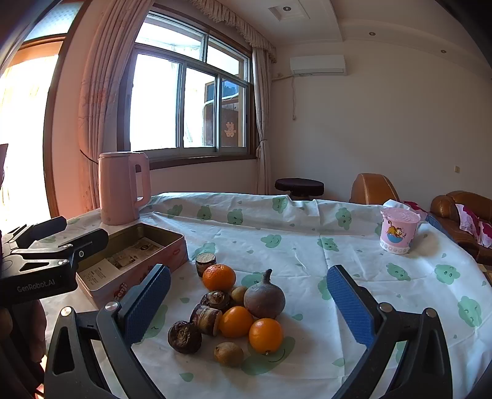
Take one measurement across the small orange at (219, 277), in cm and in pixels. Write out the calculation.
True span: about 4.7 cm
Edges: (202, 277), (236, 278)
Span in the image = sqrt((236 - 202)^2 + (278 - 277)^2) = 34 px
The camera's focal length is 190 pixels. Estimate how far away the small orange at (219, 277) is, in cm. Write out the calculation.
Distance from the camera = focal length * true span / span in the image = 190 * 4.7 / 34 = 26.3 cm
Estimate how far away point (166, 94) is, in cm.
130.2
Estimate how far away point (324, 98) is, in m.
2.07
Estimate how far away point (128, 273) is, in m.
0.21
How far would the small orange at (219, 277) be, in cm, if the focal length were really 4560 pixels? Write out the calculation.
Distance from the camera = focal length * true span / span in the image = 4560 * 4.7 / 34 = 630.4 cm
